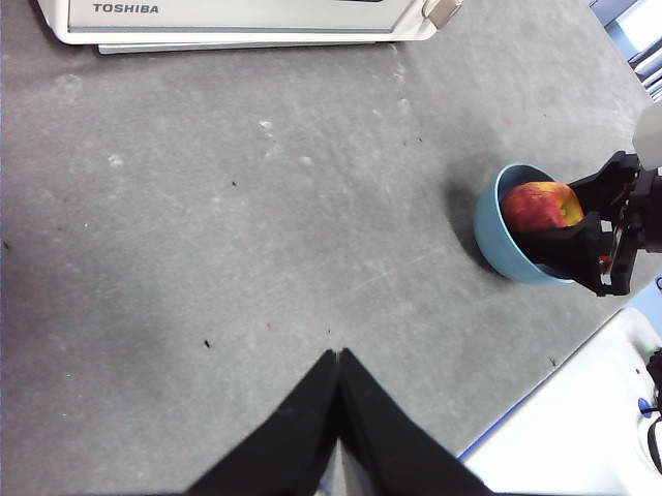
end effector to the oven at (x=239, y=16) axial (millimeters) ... 295
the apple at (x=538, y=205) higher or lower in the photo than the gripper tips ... higher
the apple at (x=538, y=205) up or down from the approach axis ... down
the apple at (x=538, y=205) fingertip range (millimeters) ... 340
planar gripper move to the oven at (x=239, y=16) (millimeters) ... 77 left / 112 up
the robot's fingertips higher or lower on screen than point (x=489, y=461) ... higher
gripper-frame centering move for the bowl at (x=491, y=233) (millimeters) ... 133 right / 61 down
